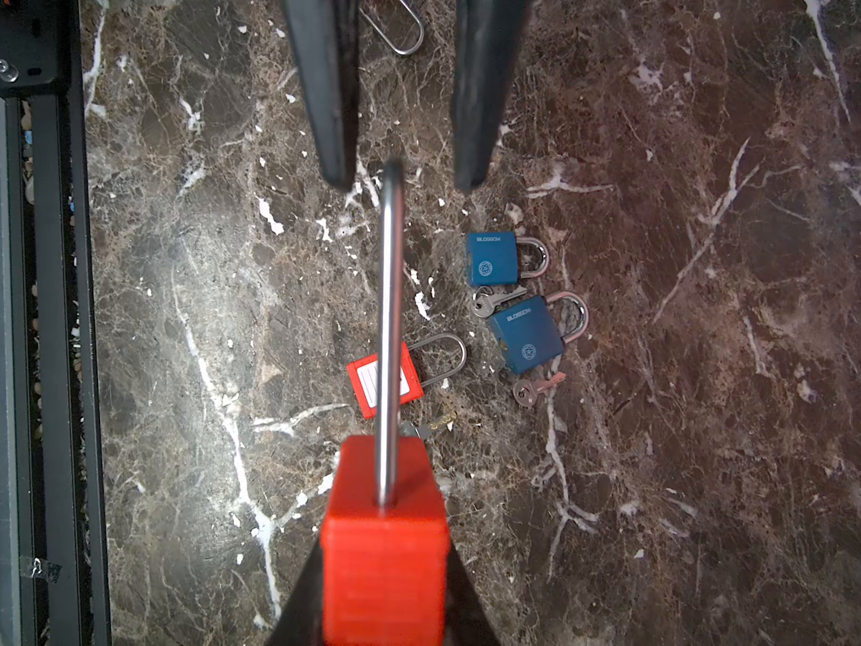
Lining up with the padlock at column 492, row 250 — what's the left/right and up/down move for the gripper?
(1) left by 8.8 cm; up by 1.6 cm
(2) right by 8.8 cm; up by 1.6 cm
-> (2)
How far apart are the fingertips and the key at column 528, row 388?
(1) 21.3 cm
(2) 12.5 cm
-> (1)
How far in the gripper's pointing direction does the padlock at column 492, row 250 lie beyond the fingertips?
(1) 83.0 cm
(2) 41.4 cm
(3) 166.6 cm
(4) 20.6 cm
-> (4)
